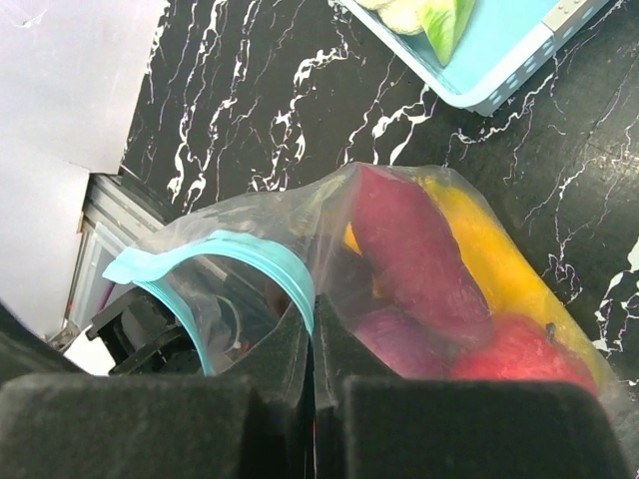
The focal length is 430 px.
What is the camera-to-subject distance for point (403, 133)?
14.89 inches

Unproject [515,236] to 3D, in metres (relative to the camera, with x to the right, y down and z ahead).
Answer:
(0.151, -0.003, 0.332)

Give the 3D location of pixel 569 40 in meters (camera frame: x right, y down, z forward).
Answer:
(0.178, -0.142, 0.308)

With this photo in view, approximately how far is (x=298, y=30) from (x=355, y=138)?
0.132 meters

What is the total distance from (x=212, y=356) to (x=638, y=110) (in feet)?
1.021

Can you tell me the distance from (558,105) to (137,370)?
389mm

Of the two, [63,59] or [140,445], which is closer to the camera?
[140,445]

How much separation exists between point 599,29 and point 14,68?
1.898 ft

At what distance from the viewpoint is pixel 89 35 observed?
53.3 centimetres

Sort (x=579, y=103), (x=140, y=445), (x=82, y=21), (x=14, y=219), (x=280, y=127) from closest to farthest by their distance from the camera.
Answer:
1. (x=140, y=445)
2. (x=579, y=103)
3. (x=280, y=127)
4. (x=82, y=21)
5. (x=14, y=219)

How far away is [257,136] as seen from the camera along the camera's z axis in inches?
18.44

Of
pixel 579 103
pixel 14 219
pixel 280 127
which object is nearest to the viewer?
pixel 579 103

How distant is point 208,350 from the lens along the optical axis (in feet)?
0.608

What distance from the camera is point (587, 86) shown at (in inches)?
11.95

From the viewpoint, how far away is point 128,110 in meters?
0.590

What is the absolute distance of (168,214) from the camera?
0.554 meters

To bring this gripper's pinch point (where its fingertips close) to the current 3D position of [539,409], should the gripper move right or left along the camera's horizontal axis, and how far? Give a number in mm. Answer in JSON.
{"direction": "right", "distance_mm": 19}

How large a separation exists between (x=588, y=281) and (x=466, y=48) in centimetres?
20.1

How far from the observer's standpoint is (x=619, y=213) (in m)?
0.296

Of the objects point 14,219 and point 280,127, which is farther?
point 14,219

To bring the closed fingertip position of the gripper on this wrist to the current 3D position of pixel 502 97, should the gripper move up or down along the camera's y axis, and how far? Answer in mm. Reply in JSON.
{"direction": "up", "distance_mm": 125}

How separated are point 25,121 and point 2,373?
492 millimetres

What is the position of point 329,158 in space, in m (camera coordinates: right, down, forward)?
(0.010, -0.078, 0.419)

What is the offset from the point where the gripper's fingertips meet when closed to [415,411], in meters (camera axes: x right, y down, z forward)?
(0.010, -0.007, -0.116)

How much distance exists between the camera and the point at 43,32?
49.6cm

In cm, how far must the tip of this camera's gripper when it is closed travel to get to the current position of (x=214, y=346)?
6.3

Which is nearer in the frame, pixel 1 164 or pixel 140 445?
pixel 140 445
